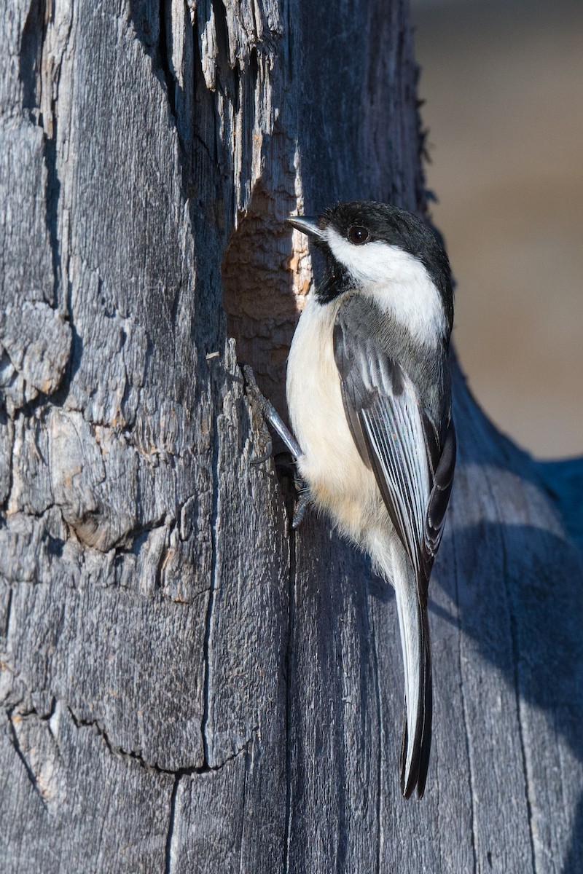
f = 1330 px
Input: Guess the length of the bird.
Output: 4.8 inches.
